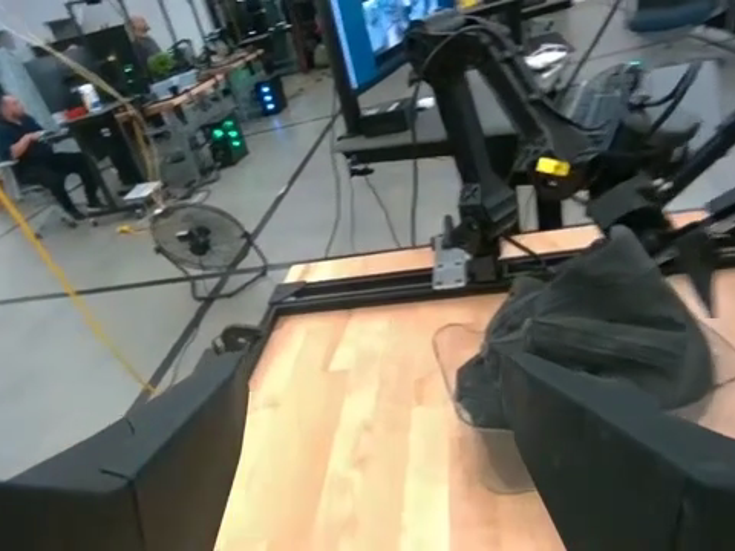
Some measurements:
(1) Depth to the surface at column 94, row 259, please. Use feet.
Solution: 12.9 ft
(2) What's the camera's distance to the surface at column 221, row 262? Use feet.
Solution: 9.5 ft
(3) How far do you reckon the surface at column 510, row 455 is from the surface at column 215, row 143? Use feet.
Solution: 17.9 ft
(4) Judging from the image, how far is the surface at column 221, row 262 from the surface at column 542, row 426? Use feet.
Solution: 9.7 ft
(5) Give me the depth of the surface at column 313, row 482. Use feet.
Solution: 1.9 ft
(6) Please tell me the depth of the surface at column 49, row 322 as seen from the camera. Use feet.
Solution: 10.2 ft
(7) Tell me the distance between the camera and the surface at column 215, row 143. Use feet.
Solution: 17.7 ft
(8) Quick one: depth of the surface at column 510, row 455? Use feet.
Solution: 1.8 ft
